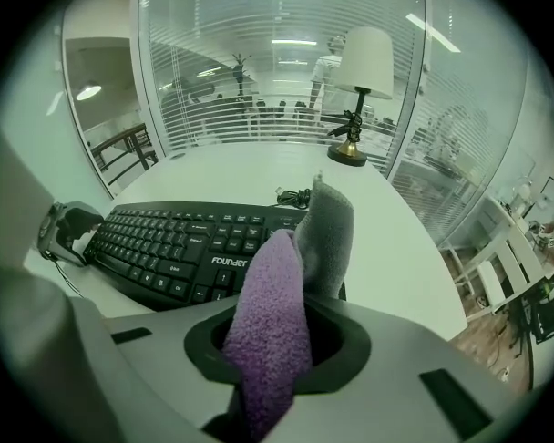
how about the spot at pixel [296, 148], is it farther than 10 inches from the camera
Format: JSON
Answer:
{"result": true}
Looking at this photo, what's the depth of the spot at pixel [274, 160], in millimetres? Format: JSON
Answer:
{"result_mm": 365}
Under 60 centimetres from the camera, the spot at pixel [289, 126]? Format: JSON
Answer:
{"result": true}
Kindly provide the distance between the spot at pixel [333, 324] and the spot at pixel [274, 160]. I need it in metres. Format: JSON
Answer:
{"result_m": 0.381}
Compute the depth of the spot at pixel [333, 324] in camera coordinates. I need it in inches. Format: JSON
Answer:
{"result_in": 2.3}
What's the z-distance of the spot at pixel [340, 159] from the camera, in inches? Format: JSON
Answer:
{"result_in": 14.7}
